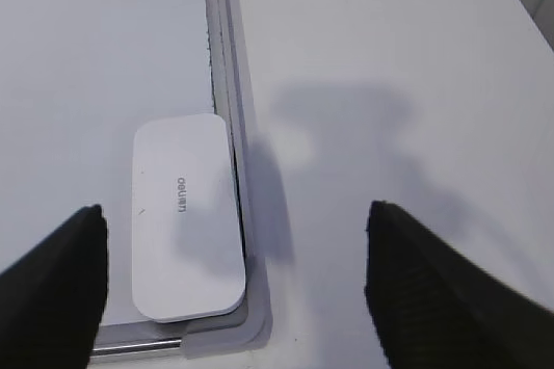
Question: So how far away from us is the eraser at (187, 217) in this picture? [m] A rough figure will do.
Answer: Roughly 0.29 m

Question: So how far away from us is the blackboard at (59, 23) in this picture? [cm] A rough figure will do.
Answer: Roughly 45 cm

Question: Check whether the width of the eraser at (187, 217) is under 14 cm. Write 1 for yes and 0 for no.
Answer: 1

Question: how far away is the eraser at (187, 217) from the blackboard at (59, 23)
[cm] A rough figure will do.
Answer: Roughly 24 cm

